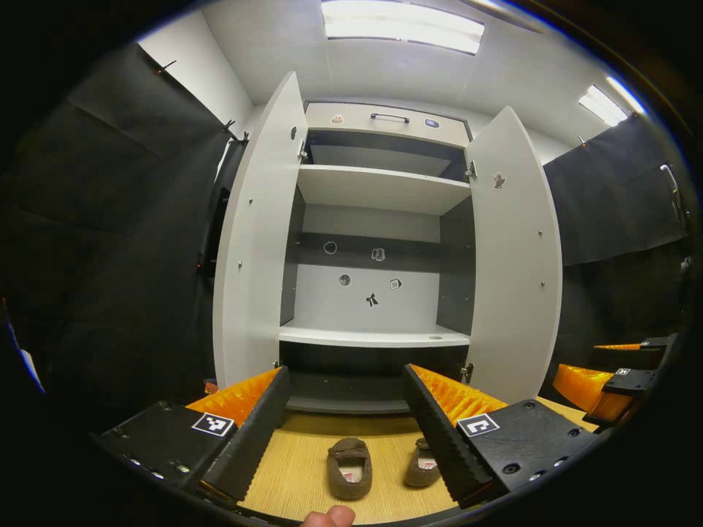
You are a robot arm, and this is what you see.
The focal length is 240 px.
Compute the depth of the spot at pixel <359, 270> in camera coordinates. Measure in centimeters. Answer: 79.7 centimeters
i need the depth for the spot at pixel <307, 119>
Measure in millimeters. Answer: 573 millimeters
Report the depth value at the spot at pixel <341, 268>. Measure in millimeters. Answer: 798 millimeters
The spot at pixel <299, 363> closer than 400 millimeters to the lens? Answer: nope
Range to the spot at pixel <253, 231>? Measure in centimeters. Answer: 31.9 centimeters
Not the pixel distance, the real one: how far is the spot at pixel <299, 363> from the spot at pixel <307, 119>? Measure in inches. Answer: 35.0 inches
